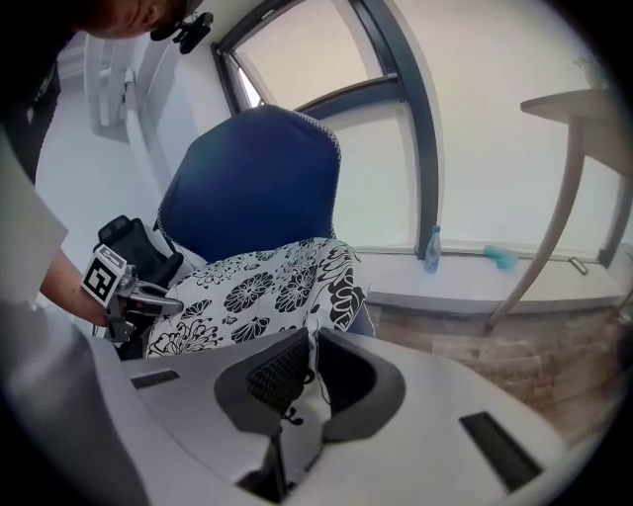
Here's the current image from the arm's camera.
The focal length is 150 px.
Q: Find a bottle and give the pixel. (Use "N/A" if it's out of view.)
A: (432, 247)
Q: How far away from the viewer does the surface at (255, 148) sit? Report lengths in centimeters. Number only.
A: 25.7
